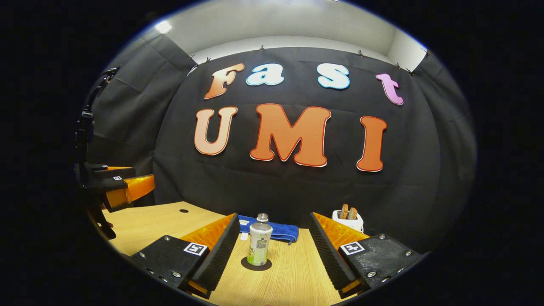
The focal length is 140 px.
true distance the point at 284,203 to the point at 342,171: 28.4 centimetres
est. distance the point at 388,162 to the point at 183,151: 106.8 centimetres
range to the point at 183,151: 68.5 centimetres
the point at 279,83 z-depth: 61.9 centimetres
nearer of the point at 342,171 and the point at 304,83: The point at 342,171
less depth (the point at 388,162 vs the point at 225,211): The point at 388,162
the point at 284,203 depth estimate: 55.3 centimetres
